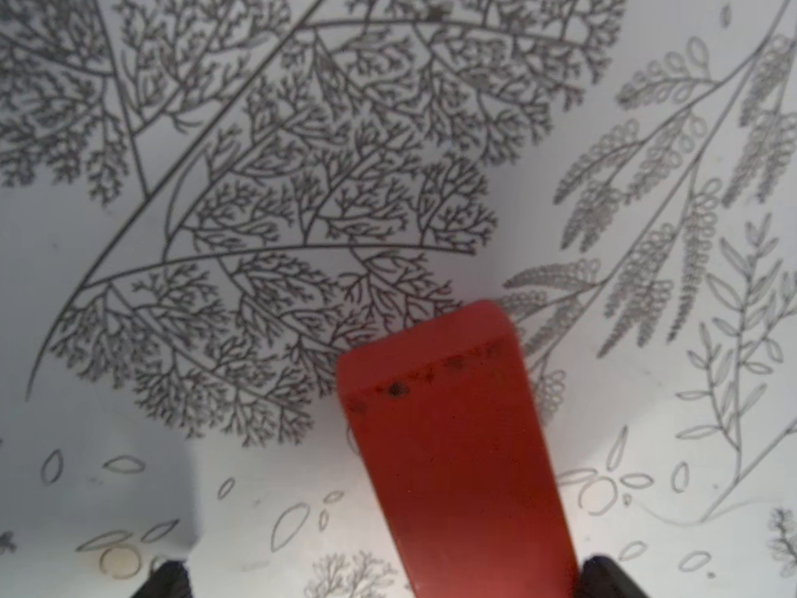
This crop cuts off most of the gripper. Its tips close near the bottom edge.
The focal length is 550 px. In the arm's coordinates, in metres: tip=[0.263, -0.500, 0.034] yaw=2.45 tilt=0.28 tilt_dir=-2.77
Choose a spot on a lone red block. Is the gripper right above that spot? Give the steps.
Lone red block: at (461, 489)
Where the gripper would land: (370, 532)
Error right in the picture ≈ 0.013 m
Error up in the picture ≈ 0.019 m
Picture right, in the arm's axes = (cos(yaw), sin(yaw)) = (cos(2.45), sin(2.45)) = (-0.770, 0.638)
Picture up, in the arm's axes = (-sin(yaw), cos(yaw)) = (-0.638, -0.770)
Move = error right × picture right + error up × picture up = 0.013 × (-0.770, 0.638) + 0.019 × (-0.638, -0.770) = (-0.022, -0.006) m
Goal = tip + move = (0.263, -0.500) + (-0.022, -0.006) = (0.241, -0.506) m
Distance to move = √((-0.022)² + (-0.006)²) = 0.023 m
Lined up (within 0.02 m)? 0.023 ≥ 0.02, so no
